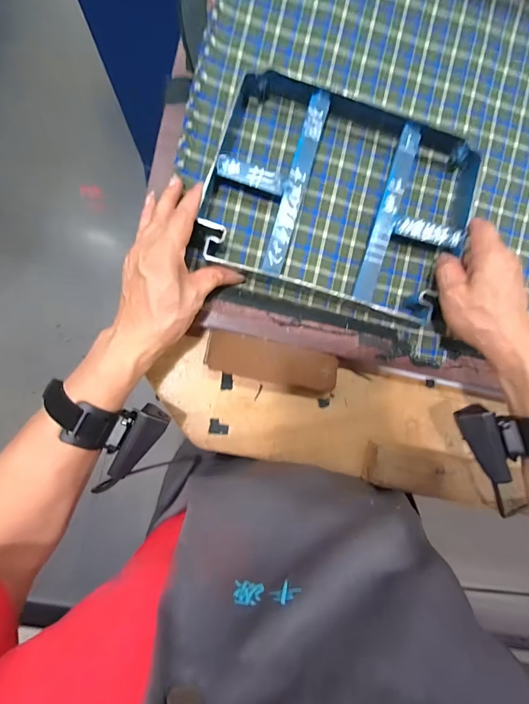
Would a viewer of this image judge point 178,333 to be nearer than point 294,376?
Yes

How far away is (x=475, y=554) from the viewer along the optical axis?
2.342 feet

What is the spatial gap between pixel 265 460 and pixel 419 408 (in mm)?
199

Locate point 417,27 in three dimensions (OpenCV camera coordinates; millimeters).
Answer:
(169, -358, 393)

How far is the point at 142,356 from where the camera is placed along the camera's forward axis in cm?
31.4

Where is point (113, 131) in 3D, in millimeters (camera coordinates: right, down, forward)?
(-592, -868, 1399)

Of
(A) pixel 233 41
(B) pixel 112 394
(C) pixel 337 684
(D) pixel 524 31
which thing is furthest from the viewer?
(D) pixel 524 31

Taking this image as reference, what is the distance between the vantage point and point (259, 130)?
0.375 metres

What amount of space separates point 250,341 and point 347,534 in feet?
0.674

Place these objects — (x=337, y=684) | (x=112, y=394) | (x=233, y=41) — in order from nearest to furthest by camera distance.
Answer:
(x=337, y=684) < (x=112, y=394) < (x=233, y=41)

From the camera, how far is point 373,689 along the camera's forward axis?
165 millimetres

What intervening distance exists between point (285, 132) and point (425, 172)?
16.1 centimetres

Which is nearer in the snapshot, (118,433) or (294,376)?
(118,433)

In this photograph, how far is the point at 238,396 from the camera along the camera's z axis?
1.359 ft

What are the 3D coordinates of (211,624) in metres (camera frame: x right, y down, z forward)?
(-0.027, 0.141, 0.183)

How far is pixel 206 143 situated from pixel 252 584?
391 millimetres

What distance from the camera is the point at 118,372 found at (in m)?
0.303

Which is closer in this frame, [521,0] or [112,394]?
[112,394]

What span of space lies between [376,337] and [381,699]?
1.000ft

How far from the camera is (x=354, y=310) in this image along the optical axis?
15.26 inches

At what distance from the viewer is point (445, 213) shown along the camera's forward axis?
1.302 ft

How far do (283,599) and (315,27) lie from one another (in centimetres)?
51.8

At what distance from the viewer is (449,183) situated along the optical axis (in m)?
0.397
